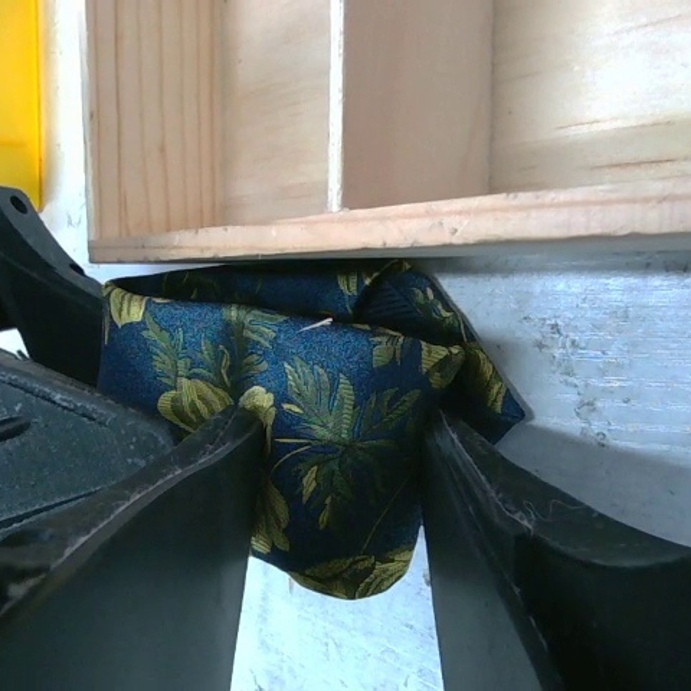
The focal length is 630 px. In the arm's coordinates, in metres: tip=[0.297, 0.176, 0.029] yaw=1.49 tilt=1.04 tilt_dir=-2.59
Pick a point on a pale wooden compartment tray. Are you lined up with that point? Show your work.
Pale wooden compartment tray: at (658, 140)
Spot straight below the gripper: (338, 421)
Error right in the picture: about 0.062 m
Error up in the picture: about 0.059 m
Picture right, in the arm's axes = (cos(yaw), sin(yaw)) = (cos(1.49), sin(1.49)) = (0.081, 0.997)
Picture up, in the arm's axes = (-sin(yaw), cos(yaw)) = (-0.997, 0.081)
Move = error right * picture right + error up * picture up = 0.062 * (0.081, 0.997) + 0.059 * (-0.997, 0.081) = (-0.054, 0.067) m
Goal = tip + move = (0.297, 0.176) + (-0.054, 0.067) = (0.243, 0.243) m
Length of the move = sqrt((-0.054)^2 + 0.067^2) = 0.086 m
Lined up (within 0.02 m)? 0.086 >= 0.02, so no
